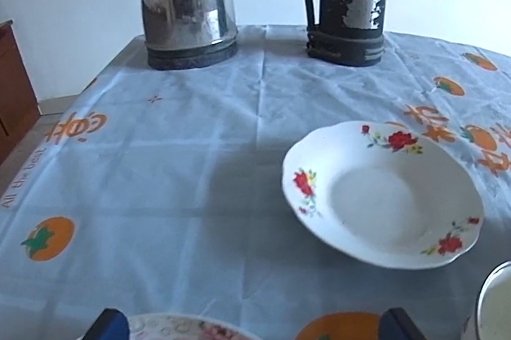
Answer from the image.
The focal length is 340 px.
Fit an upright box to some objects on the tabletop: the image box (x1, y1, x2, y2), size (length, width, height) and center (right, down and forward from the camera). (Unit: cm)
1. white floral plate: [282, 121, 483, 269], [17.2, 16.3, 2.7], [11.5, 1.7, 28.6] cm

